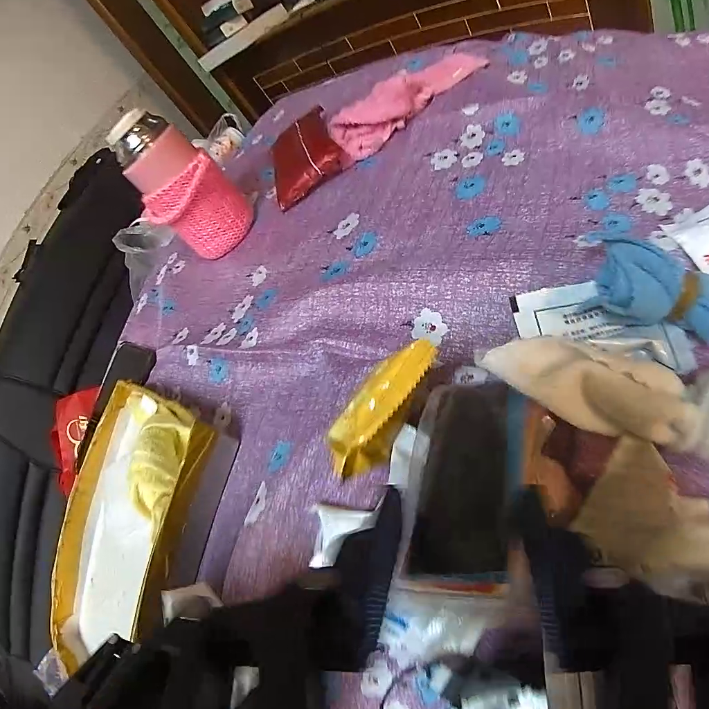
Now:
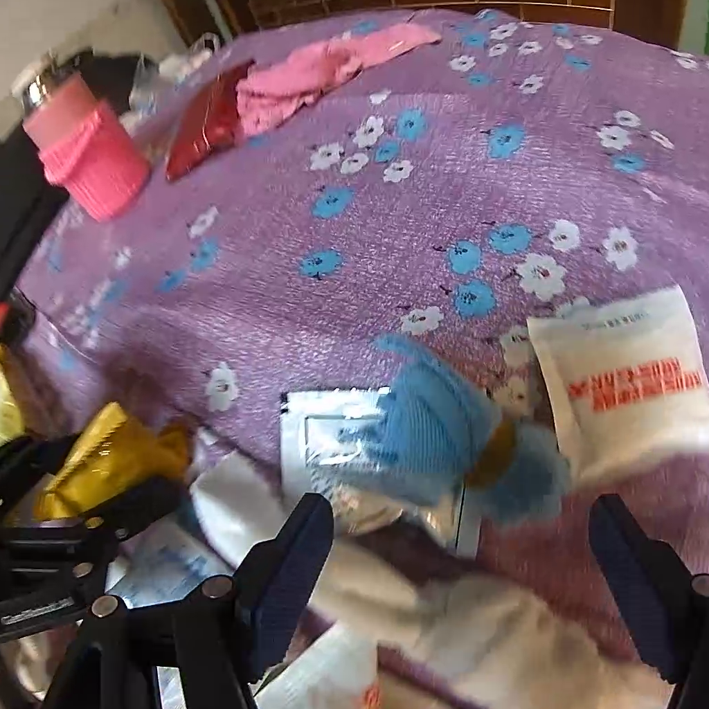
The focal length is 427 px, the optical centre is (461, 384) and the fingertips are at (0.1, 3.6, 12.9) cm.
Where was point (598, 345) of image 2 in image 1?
out of view
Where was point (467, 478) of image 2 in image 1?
[670, 319]
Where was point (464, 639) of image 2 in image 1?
out of view
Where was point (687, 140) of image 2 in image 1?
[707, 98]
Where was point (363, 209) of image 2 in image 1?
[500, 186]
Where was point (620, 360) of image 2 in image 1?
out of view
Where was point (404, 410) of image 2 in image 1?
[628, 273]
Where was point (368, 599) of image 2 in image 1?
[657, 391]
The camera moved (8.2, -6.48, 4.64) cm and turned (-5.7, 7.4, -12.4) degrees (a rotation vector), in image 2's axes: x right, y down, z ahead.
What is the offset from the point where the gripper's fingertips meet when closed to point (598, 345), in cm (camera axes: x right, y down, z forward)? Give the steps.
Match in image 1: out of view, so can't triangulate
Depth by eye ~ 17.3 cm
Right of the camera ~ 5.8 cm
Down from the camera ~ -1.6 cm
Offset = (right, down, depth) - fingertips = (5.8, -1.6, 17.3) - (0.1, 3.6, 12.9) = (5.7, -5.2, 4.4) cm
Between the fingers? no
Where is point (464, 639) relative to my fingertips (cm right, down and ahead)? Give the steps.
Match in image 1: out of view, so can't triangulate
Depth by eye ~ 10.9 cm
Right of the camera ~ 0.1 cm
Down from the camera ~ 7.5 cm
Offset = (right, down, depth) - fingertips = (0.1, 7.5, 10.9) - (0.1, 3.6, 12.9) = (0.0, 3.9, -2.0) cm
Between the fingers? no
